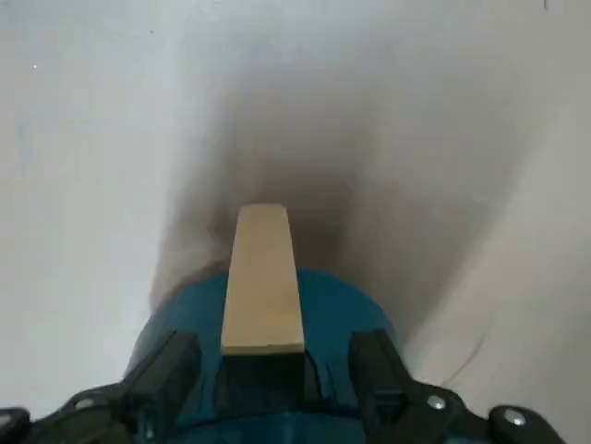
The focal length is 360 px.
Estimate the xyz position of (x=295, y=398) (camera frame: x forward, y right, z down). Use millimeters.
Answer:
(163, -2, 79)

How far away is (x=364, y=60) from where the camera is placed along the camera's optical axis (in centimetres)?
22.5

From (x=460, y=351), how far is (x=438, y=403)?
0.984 feet

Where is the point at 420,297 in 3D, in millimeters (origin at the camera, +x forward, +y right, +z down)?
(317, 109, 64)

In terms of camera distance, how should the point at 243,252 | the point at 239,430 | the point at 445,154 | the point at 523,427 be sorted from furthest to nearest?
the point at 445,154
the point at 243,252
the point at 239,430
the point at 523,427

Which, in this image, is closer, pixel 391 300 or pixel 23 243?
pixel 23 243

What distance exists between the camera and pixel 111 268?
0.276 metres

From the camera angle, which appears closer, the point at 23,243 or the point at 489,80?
the point at 489,80

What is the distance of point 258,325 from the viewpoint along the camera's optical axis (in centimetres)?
15.5

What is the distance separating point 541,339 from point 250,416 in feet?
1.075

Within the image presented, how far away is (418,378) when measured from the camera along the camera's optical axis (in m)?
0.368

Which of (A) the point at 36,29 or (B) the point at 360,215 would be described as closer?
(A) the point at 36,29

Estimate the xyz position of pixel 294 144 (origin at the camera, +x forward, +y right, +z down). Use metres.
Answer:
(0.245, -0.003, -0.056)

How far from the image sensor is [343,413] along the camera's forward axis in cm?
17.1

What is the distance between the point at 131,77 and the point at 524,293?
14.25 inches

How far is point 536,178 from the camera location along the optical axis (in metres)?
0.272

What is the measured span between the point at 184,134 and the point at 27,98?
95 millimetres

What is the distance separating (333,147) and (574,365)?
359 millimetres

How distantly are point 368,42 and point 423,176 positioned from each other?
0.101 meters

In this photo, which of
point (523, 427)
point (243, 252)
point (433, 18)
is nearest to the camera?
point (523, 427)

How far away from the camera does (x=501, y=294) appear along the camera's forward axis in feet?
1.061

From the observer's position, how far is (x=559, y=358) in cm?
36.9

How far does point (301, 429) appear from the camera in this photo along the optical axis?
0.162 m
